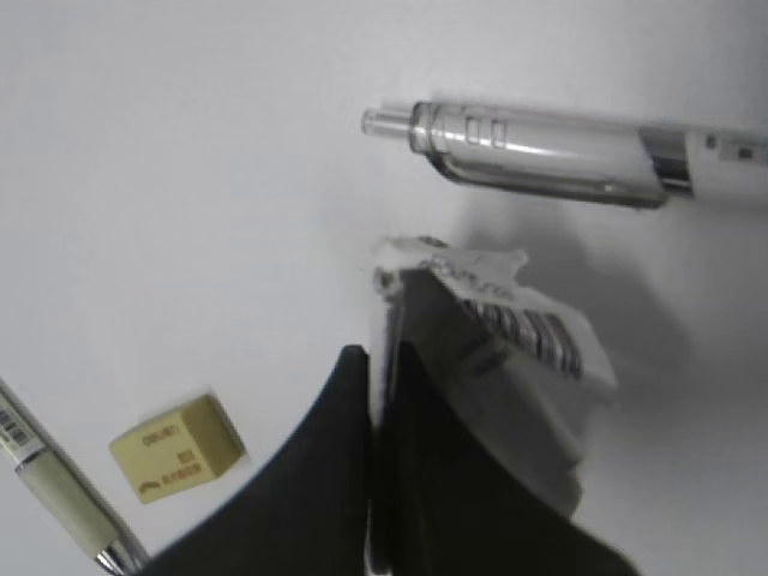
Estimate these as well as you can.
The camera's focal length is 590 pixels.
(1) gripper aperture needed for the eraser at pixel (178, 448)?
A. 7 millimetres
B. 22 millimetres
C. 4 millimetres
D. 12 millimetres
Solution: B
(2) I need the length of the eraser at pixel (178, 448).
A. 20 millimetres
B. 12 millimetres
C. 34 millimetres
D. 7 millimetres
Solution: C
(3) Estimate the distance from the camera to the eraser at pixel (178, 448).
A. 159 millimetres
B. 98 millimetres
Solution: A
